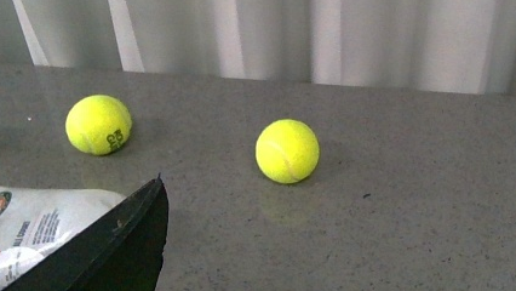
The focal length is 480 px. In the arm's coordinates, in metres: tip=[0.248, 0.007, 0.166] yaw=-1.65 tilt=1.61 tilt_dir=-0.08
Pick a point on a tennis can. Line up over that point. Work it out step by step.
Tennis can: at (5, 234)
Going straight down, the gripper lands: below the image
Gap right in the image ≈ -0.270 m
Gap up in the image ≈ 0.209 m
Image right, in the arm's axes = (cos(yaw), sin(yaw)) = (cos(-1.65), sin(-1.65)) = (-0.079, -0.997)
Image up, in the arm's axes = (-sin(yaw), cos(yaw)) = (0.997, -0.079)
Move = gap right * image right + gap up * image up = -0.270 * (-0.079, -0.997) + 0.209 * (0.997, -0.079) = (0.230, 0.253) m
New position = tip + move = (0.248, 0.007) + (0.230, 0.253) = (0.478, 0.260) m
Distance to move = sqrt(0.230^2 + 0.253^2) = 0.342 m
Lined up already (within 0.02 m)? 0.342 >= 0.02, so no
